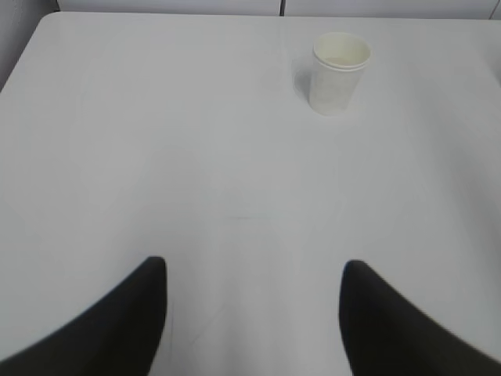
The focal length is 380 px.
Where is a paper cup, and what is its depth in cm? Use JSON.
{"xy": [341, 54], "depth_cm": 49.3}
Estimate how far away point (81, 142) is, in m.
0.478
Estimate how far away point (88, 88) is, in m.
0.544
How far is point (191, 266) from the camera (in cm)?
38.2
